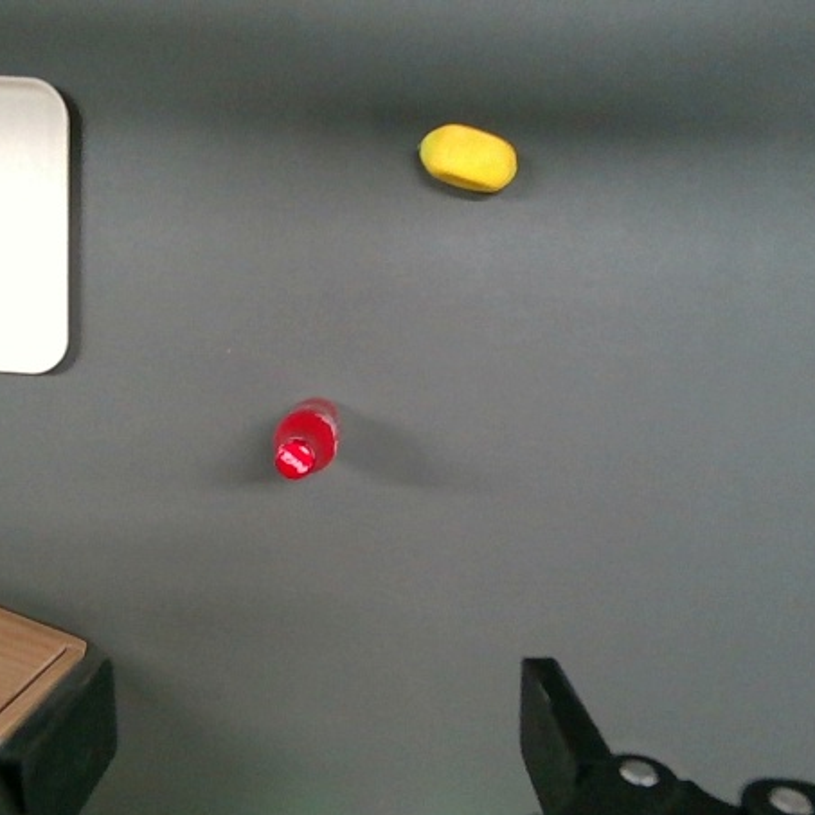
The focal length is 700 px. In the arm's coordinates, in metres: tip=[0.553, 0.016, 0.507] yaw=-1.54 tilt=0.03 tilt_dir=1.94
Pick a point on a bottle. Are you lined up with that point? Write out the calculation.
Bottle: at (303, 439)
Where the gripper would land: (359, 414)
Offset right in the image ~ -0.037 m
Offset up in the image ~ 0.001 m
Image right, in the arm's axes = (cos(yaw), sin(yaw)) = (cos(-1.54), sin(-1.54)) = (0.031, -1.000)
Image up, in the arm's axes = (-sin(yaw), cos(yaw)) = (1.000, 0.031)
Move = offset right * image right + offset up * image up = -0.037 * (0.031, -1.000) + 0.001 * (1.000, 0.031) = (0.000, 0.037) m
Target = tip + move = (0.553, 0.016) + (0.000, 0.037) = (0.553, 0.053) m
Distance to move = sqrt(0.000**2 + 0.037**2) = 0.037 m
Lined up (within 0.02 m)? 0.037 >= 0.02, so no
